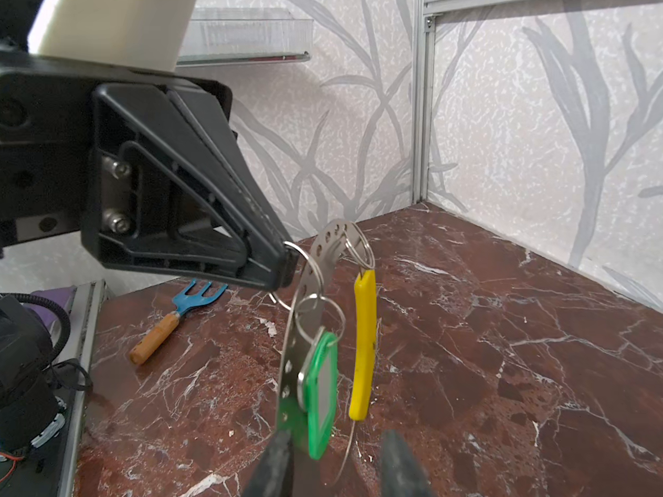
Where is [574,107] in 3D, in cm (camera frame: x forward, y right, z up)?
(55.0, 37.9, 20.6)

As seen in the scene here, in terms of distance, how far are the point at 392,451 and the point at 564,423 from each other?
0.375 metres

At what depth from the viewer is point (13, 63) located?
0.329 ft

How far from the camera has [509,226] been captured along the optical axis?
71.1 centimetres

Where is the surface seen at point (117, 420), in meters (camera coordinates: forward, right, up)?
(0.408, -0.244, -0.183)

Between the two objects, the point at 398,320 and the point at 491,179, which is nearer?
the point at 398,320

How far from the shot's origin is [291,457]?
8.5cm

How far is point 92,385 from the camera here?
45.4 cm

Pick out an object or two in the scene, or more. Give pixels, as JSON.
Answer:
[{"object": "keyring", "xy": [304, 318]}]

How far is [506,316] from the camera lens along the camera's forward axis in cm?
49.7

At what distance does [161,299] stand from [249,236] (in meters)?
0.559

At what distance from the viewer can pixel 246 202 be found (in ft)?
0.387

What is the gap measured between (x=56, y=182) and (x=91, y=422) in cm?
39.2

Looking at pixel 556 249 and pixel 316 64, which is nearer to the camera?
pixel 556 249

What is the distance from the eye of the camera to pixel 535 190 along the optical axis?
2.113ft

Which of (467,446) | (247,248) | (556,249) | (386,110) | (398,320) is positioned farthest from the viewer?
(386,110)

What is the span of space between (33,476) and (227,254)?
0.390 metres

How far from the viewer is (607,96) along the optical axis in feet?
1.665
